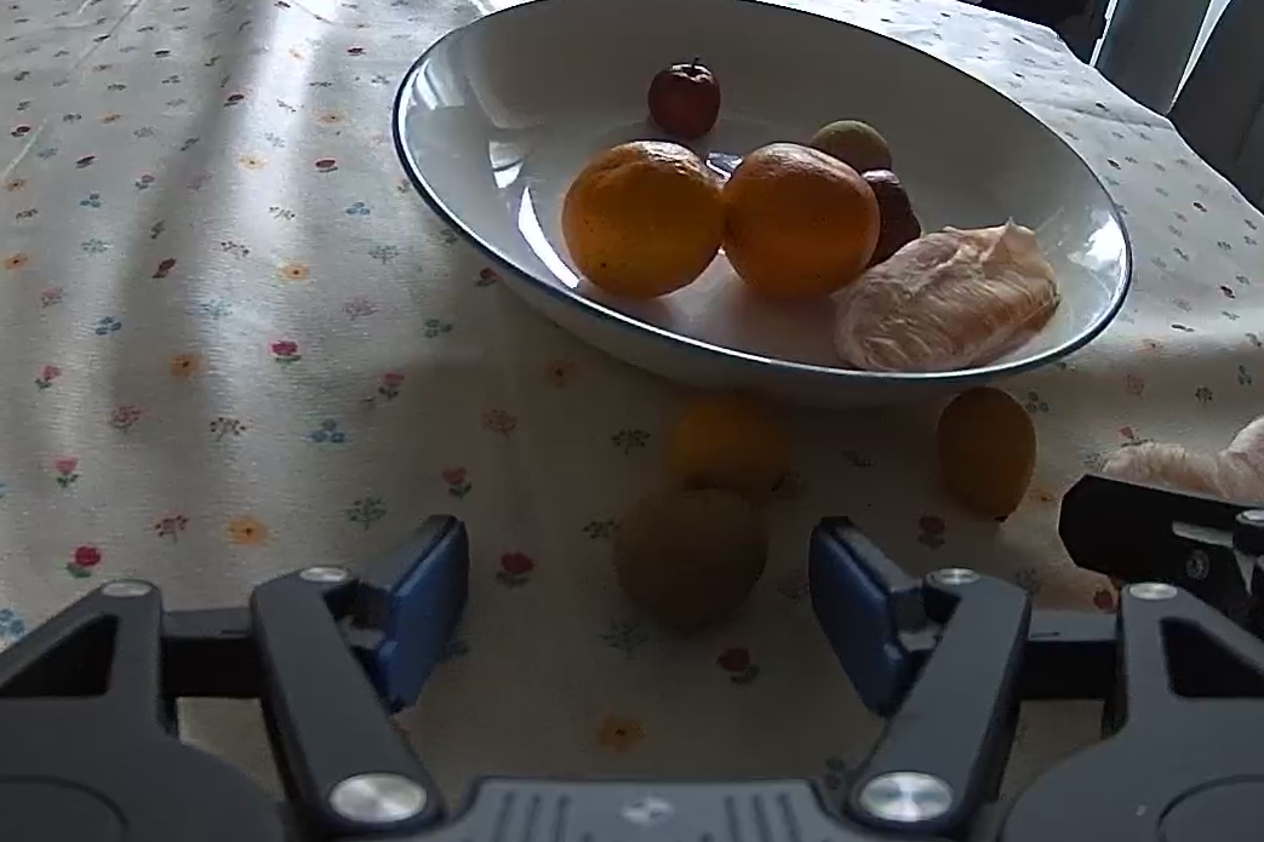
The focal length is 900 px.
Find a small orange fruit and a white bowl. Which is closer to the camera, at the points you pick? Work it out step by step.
Small orange fruit: pixel (644, 208), depth: about 21.0 cm
White bowl: pixel (503, 110), depth: about 26.5 cm
Depths: 21.0 < 26.5
Closer to the camera: small orange fruit
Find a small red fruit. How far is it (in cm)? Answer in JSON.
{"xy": [685, 99], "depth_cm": 29.2}
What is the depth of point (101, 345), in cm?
19.3
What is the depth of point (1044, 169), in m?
0.267
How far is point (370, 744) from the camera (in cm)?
6.5
